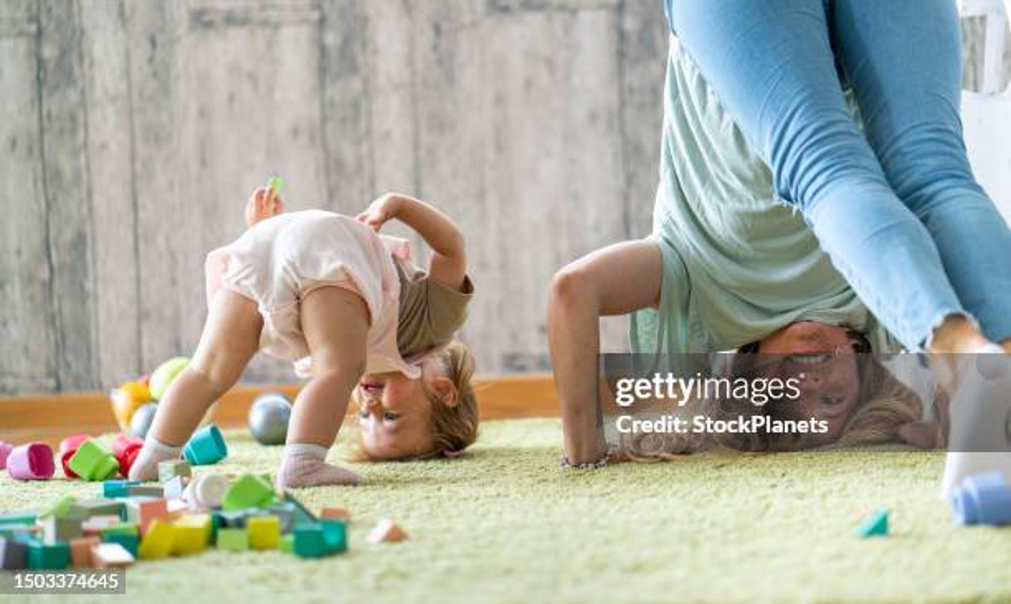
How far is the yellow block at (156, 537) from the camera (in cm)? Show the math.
Endpoints: (156, 518), (156, 559)
True size ≈ 5.4 cm
Size in the image = 559 - 518 = 41 px
Focal length ≈ 3190 px
Distance from the camera = focal length * true size / size in the image = 3190 * 5.4 / 41 = 420.1 cm
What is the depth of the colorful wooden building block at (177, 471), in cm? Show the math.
Endpoints: (158, 472), (191, 468)
True size ≈ 5.1 cm
Size in the image = sqrt((191 - 158)^2 + (472 - 468)^2) = 33 px
Distance from the camera = focal length * true size / size in the image = 3190 * 5.1 / 33 = 493.0 cm
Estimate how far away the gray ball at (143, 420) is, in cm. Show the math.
Endpoints: (152, 401), (138, 438)
True size ≈ 7.1 cm
Size in the image = sqrt((152 - 138)^2 + (438 - 401)^2) = 40 px
Distance from the camera = focal length * true size / size in the image = 3190 * 7.1 / 40 = 566.2 cm
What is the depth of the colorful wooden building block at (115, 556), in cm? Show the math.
Endpoints: (92, 559), (134, 557)
True size ≈ 5.6 cm
Size in the image = sqrt((134 - 92)^2 + (559 - 557)^2) = 42 px
Distance from the camera = focal length * true size / size in the image = 3190 * 5.6 / 42 = 425.3 cm
